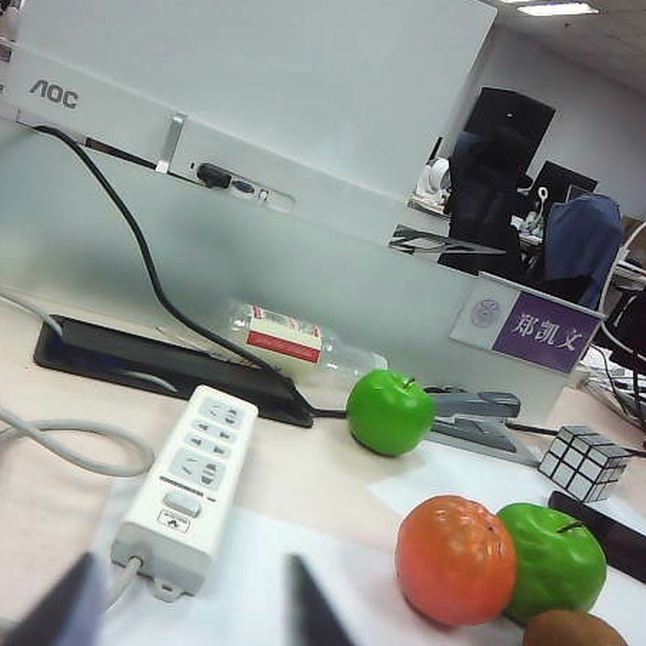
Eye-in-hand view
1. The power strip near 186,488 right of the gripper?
No
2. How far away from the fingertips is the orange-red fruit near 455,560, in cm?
About 34.9 centimetres
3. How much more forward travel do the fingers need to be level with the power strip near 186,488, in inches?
About 9.1 inches
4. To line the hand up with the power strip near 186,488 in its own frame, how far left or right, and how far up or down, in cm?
Left 3.6 centimetres; down 21.5 centimetres
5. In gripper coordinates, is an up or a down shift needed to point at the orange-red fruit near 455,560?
Down
